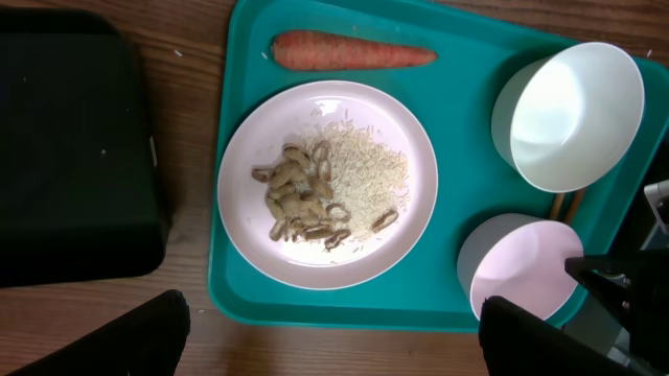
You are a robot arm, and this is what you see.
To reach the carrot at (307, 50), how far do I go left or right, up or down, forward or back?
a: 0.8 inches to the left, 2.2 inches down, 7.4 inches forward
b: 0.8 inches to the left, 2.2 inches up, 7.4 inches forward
b: 0.8 inches to the left, 2.2 inches up, 7.4 inches forward

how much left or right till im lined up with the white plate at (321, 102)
0.4 inches to the left.

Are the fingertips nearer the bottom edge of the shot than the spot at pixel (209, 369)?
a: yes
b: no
b: no

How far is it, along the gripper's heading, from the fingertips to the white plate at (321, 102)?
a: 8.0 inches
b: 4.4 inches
a: 8.0 inches

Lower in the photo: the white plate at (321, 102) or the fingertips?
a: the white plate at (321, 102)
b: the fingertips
b: the fingertips

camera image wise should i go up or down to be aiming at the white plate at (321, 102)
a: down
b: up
b: up

